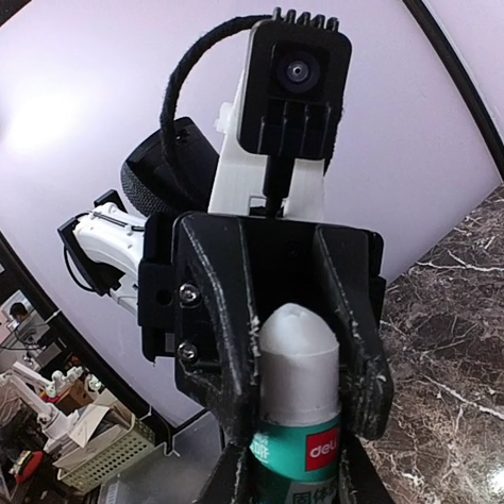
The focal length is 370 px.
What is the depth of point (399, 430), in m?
0.409
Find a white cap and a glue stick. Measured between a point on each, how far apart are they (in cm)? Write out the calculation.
White cap: at (298, 345), depth ≈ 7.6 cm
Glue stick: at (296, 443), depth ≈ 7.1 cm
Difference across the image ≈ 2.1 cm
Depth difference = 7.6 - 7.1 = 0.5 cm
Straight-line distance = √(difference across the image² + depth difference²) = √(2.1² + 0.5²) = 2.2 cm
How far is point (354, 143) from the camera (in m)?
0.700
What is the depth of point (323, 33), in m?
0.112
